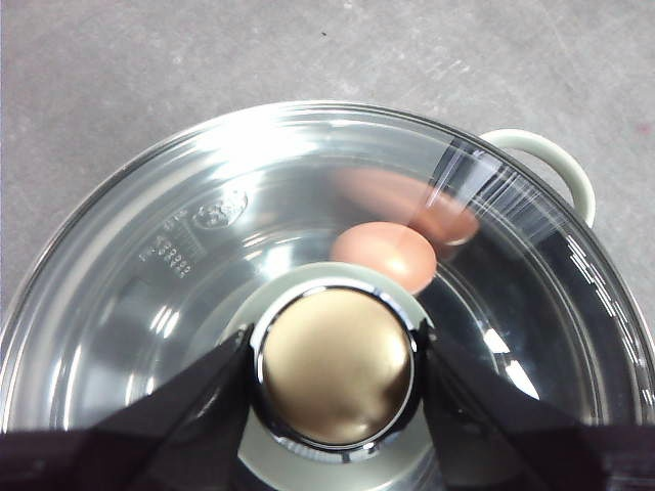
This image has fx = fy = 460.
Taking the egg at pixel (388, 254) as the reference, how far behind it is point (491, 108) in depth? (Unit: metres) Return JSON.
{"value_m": 0.187}
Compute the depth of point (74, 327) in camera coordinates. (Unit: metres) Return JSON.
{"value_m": 0.178}
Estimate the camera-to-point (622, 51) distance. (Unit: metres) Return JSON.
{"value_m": 0.410}
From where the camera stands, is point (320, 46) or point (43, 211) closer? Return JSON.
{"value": "point (43, 211)"}
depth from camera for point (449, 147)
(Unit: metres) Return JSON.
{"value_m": 0.204}
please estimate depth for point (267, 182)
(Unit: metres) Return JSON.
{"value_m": 0.205}
